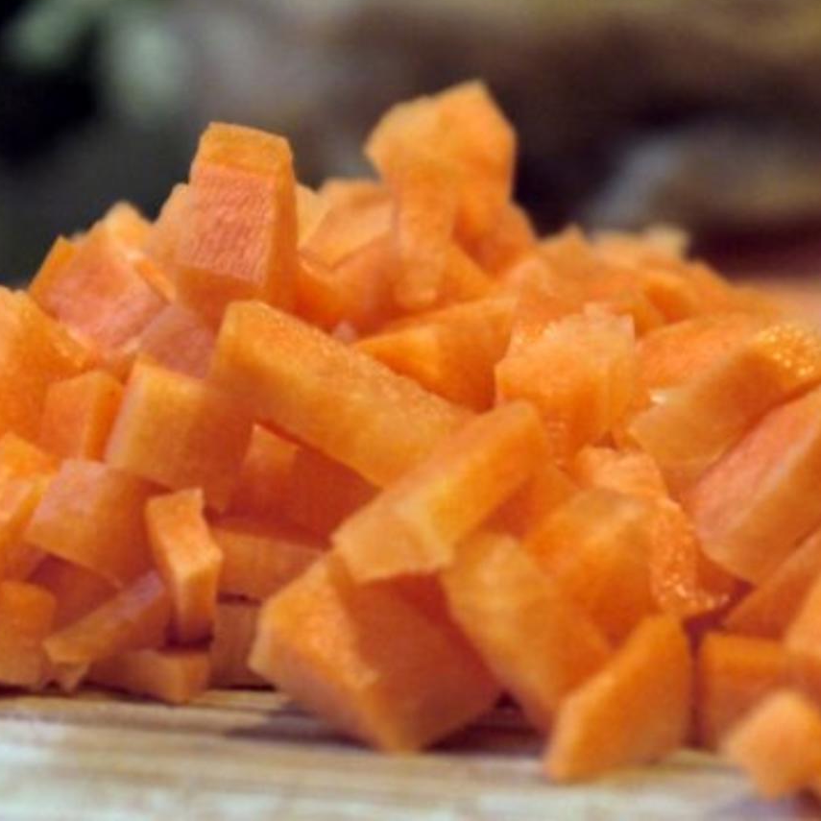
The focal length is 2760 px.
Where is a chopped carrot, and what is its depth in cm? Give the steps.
Location: (327, 393)
Endpoints: (219, 335), (431, 447)
Apparent size = √((431 - 219)² + (447 - 335)²) = 240 px
Physical size ≈ 1.6 cm
Depth = focal length · physical size / apparent size = 2760 · 1.6 / 240 = 18.4 cm
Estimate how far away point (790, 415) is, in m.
0.185
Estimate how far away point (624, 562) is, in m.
0.177
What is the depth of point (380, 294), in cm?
20.4
